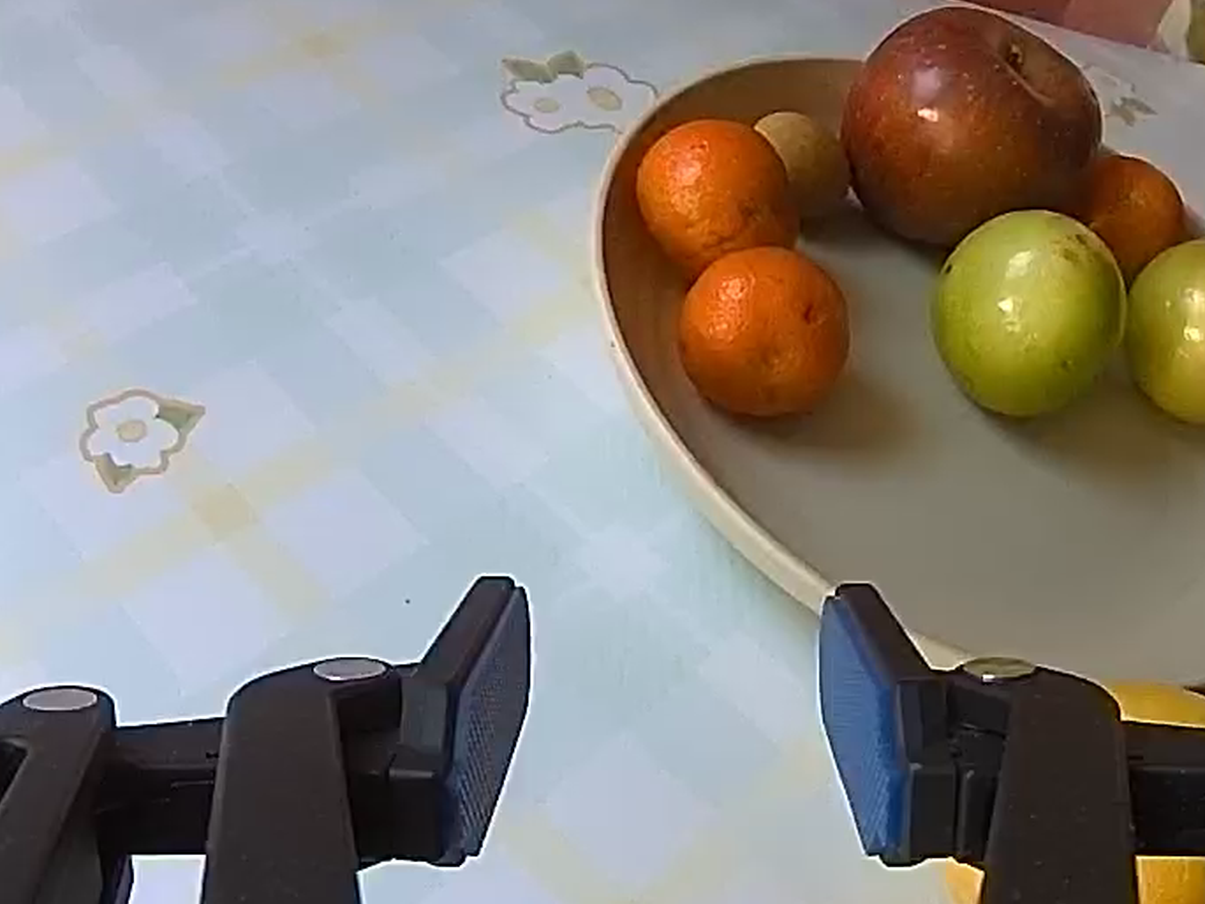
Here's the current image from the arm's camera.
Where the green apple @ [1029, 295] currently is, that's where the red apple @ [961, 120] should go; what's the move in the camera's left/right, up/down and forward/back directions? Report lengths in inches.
Right: 0.3 inches, down: 1.6 inches, back: 1.1 inches.
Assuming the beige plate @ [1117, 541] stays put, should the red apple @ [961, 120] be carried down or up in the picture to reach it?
Down.
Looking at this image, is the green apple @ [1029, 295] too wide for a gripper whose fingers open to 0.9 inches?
Yes.
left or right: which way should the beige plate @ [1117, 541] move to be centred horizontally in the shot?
Left.
